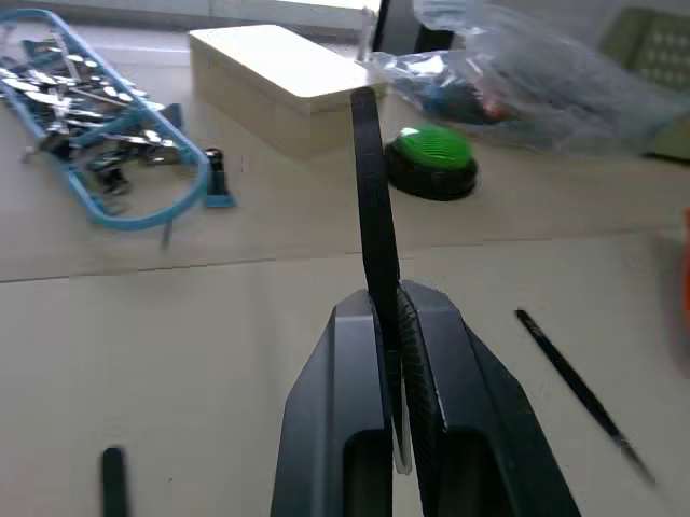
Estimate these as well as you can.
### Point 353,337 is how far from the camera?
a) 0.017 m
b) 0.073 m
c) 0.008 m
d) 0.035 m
b) 0.073 m

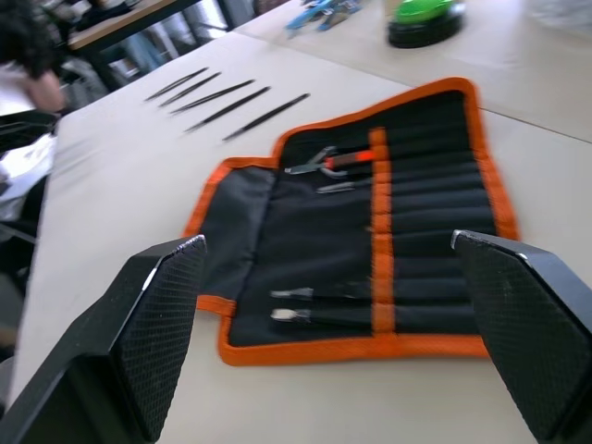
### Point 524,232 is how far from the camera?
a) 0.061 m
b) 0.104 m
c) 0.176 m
c) 0.176 m

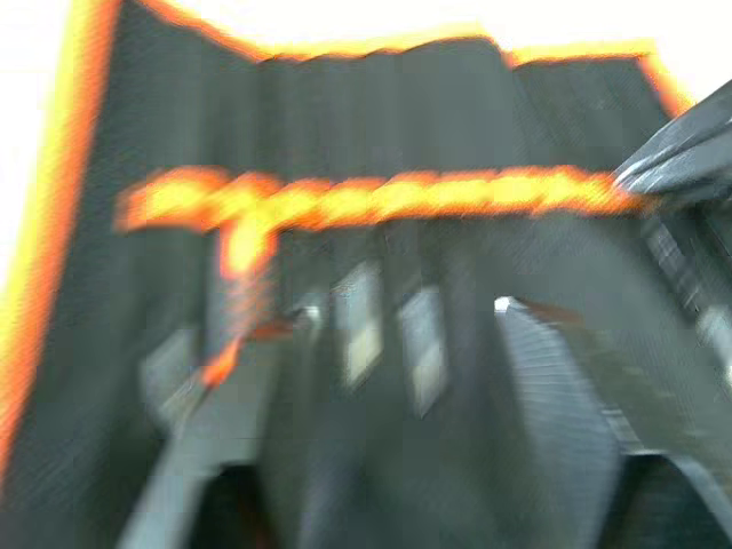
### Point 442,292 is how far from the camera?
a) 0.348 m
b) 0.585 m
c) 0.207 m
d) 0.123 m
d) 0.123 m

